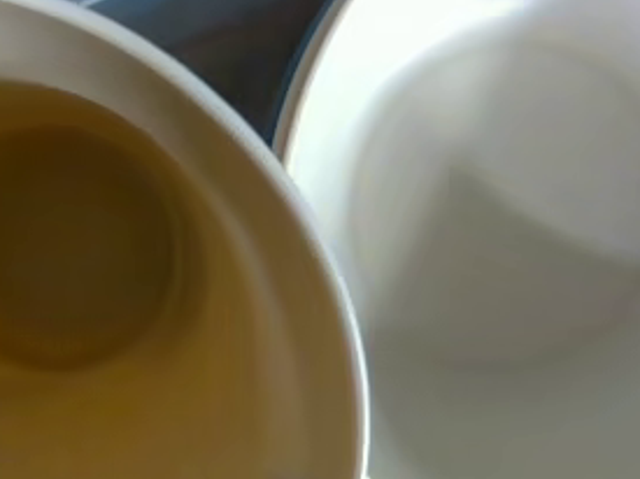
Of the point at 271,101 and the point at 47,198, which has the smaller depth?
=> The closer one is the point at 47,198.
Which of the two, the point at 378,303 or the point at 161,194, is further from the camera?
=> The point at 378,303 is further.
What distance separates the point at 564,26 from the camera?
=> Somewhere near 22.6 cm.
Can you estimate how far the point at 271,101 is from the point at 252,59?
=> Just about 1.4 cm.
